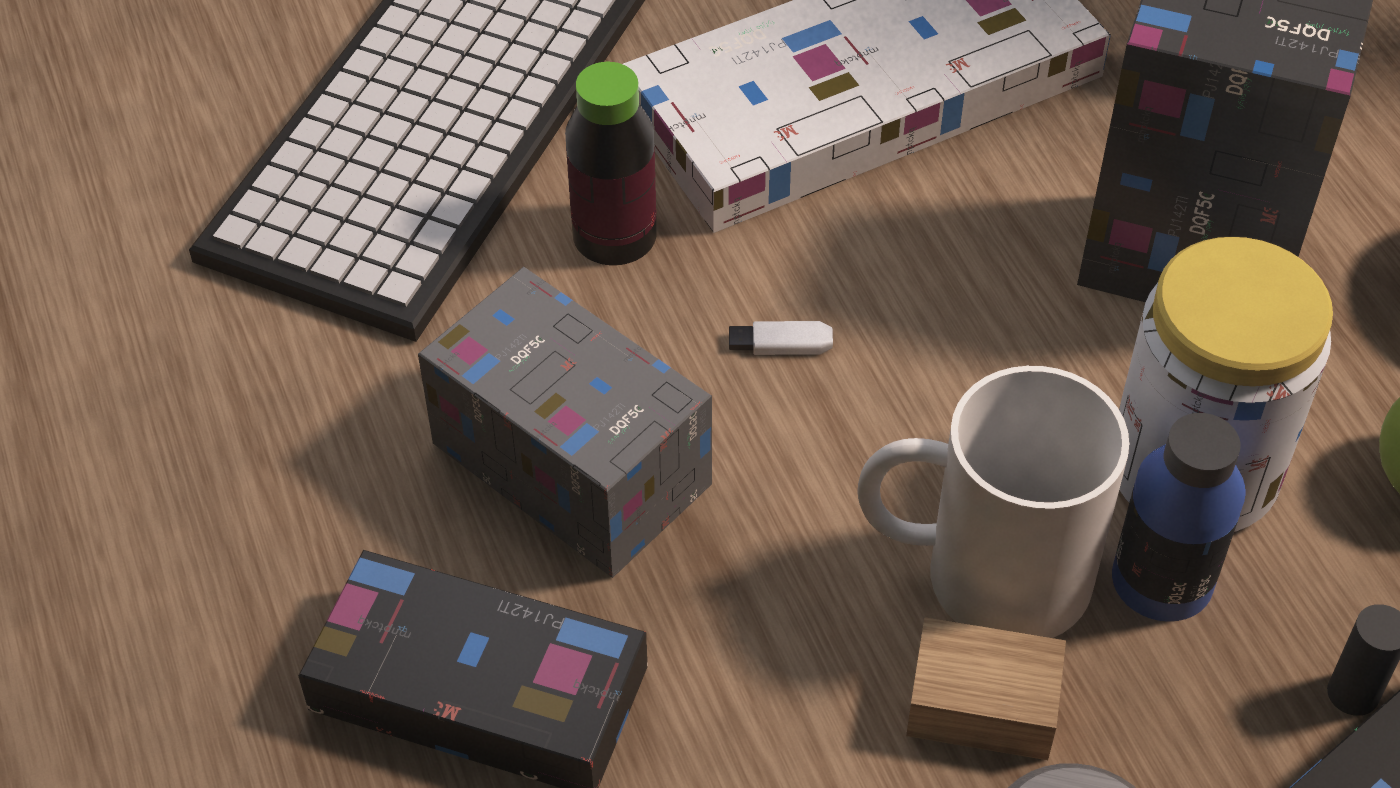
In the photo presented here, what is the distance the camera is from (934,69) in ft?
3.81

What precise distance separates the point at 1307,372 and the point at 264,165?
54.2 centimetres

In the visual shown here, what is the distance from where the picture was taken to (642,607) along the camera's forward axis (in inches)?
39.26

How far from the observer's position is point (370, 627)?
0.95 m

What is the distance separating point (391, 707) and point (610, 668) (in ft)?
0.31

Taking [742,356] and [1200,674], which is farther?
[742,356]

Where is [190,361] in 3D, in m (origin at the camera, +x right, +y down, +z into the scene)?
(-0.252, -0.016, 1.085)

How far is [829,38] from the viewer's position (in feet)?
3.86

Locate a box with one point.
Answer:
[476,672]

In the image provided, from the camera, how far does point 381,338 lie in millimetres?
1094

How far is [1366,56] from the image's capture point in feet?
3.98

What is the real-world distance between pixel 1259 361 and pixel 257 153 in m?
0.55

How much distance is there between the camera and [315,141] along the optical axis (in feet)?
3.78

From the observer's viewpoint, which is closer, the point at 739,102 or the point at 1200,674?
the point at 1200,674

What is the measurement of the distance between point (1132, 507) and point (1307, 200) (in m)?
0.18

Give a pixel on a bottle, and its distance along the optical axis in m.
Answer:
(611, 167), 1.065 m

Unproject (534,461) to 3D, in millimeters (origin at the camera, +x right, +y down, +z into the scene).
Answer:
(-74, 30, 984)

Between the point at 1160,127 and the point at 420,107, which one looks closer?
the point at 1160,127

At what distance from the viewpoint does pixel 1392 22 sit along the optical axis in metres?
1.23
